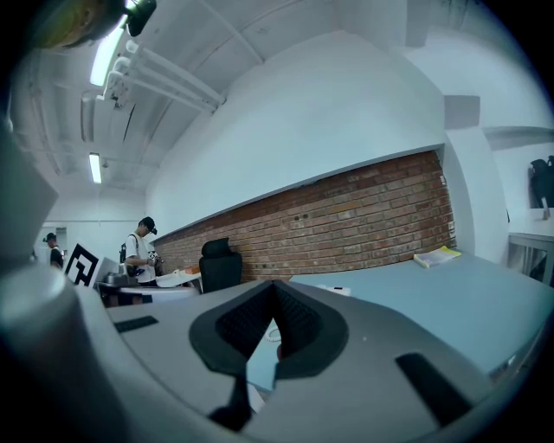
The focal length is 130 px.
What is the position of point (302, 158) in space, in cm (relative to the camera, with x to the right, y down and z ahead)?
(17.4, -40.5, 82.3)

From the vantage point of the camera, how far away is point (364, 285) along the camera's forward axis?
0.572 meters

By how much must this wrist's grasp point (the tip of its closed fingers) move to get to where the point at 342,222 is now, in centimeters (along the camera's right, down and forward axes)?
(45.5, -2.7, 72.8)

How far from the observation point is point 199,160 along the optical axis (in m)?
1.436

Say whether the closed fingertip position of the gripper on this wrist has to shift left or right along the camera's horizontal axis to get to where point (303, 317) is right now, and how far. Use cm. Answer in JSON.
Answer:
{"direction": "right", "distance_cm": 2.2}

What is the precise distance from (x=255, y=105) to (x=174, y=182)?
1789mm

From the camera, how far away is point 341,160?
706 millimetres

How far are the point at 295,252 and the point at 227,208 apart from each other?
726mm

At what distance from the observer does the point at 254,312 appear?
0.237ft

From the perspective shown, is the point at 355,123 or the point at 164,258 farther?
the point at 164,258

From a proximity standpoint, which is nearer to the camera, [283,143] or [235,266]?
[283,143]

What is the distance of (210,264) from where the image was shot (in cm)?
117.2

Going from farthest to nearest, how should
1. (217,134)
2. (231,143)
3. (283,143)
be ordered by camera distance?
(217,134) > (231,143) > (283,143)

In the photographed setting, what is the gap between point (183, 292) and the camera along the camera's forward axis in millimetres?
129

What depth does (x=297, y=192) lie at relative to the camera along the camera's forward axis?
0.984 m

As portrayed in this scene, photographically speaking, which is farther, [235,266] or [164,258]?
[164,258]

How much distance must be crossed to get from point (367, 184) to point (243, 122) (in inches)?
47.59

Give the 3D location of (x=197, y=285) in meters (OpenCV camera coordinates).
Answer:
(-0.999, 0.841, 1.412)

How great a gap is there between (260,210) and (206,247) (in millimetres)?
660

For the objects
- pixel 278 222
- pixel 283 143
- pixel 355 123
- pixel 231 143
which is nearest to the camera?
pixel 355 123

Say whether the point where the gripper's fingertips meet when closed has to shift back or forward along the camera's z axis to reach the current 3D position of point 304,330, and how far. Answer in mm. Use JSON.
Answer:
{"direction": "back", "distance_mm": 46}

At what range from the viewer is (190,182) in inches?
60.20

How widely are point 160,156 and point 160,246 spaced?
218.4cm

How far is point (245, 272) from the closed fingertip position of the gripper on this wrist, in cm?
127.2

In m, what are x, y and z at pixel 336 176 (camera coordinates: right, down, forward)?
(0.418, -0.295, 0.846)

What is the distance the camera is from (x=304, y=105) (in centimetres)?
79.8

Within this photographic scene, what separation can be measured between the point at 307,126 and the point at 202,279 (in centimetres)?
162.6
